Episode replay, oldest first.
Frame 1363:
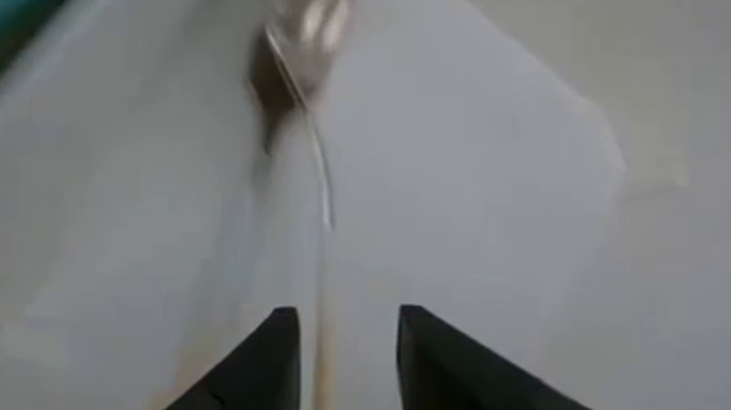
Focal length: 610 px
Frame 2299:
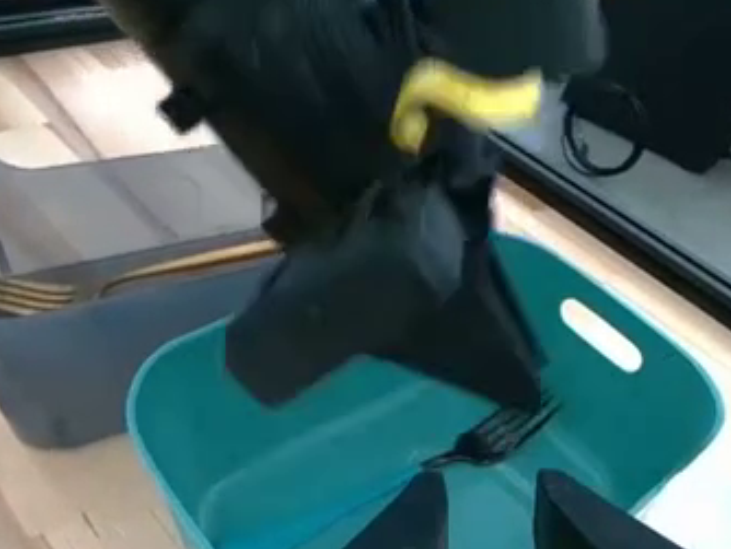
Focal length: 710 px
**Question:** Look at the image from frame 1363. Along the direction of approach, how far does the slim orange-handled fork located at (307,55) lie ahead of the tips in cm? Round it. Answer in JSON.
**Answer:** {"value_cm": 7}

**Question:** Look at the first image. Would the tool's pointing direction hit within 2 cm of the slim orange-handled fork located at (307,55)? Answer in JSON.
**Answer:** {"value": false}

